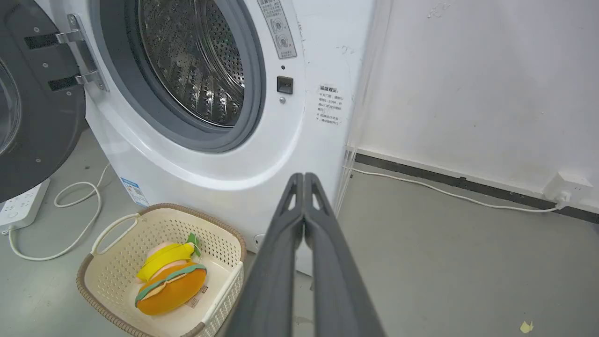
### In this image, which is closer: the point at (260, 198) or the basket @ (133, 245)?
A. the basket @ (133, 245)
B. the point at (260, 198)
B.

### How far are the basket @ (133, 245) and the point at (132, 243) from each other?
0.7 centimeters

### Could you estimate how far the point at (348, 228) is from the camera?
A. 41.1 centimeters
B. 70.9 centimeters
B.

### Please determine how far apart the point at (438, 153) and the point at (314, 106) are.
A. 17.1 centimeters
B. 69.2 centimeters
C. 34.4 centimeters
B.

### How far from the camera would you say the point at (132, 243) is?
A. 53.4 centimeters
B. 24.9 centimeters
A.

